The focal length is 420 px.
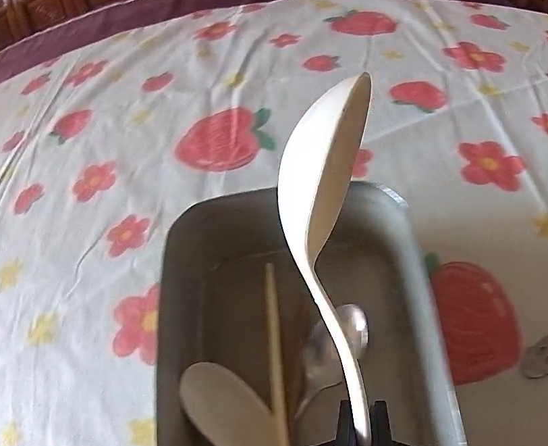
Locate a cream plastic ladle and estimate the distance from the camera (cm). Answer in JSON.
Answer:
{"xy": [320, 176], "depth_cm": 10.6}

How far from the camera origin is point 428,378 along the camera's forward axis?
0.17 m

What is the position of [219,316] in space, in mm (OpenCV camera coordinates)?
(-32, 52, 234)

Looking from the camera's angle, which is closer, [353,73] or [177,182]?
[177,182]

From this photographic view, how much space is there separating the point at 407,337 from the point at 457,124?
7.84 inches

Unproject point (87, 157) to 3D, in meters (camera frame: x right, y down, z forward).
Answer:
(-0.175, -0.067, 0.359)

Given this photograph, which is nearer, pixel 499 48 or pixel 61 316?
pixel 61 316

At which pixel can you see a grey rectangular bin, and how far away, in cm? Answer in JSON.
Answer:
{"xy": [418, 284], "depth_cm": 18.0}

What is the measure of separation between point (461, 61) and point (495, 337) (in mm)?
308

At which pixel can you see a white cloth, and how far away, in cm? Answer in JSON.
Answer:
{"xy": [27, 257], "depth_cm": 29.8}

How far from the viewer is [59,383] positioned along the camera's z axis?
0.23 m

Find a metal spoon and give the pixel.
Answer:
(347, 328)

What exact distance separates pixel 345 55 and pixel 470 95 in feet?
0.43

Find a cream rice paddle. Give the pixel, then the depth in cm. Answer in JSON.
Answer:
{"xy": [226, 409], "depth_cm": 18.0}

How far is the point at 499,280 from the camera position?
22.2cm

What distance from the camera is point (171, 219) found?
290 millimetres

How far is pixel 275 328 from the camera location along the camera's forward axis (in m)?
0.22

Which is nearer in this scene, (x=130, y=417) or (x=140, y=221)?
(x=130, y=417)

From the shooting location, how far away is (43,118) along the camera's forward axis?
43.2 cm

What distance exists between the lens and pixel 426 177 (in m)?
0.28

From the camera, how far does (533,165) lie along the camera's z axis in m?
0.28

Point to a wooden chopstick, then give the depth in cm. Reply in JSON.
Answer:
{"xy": [277, 351], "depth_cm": 20.5}

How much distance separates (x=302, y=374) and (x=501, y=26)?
0.50 meters
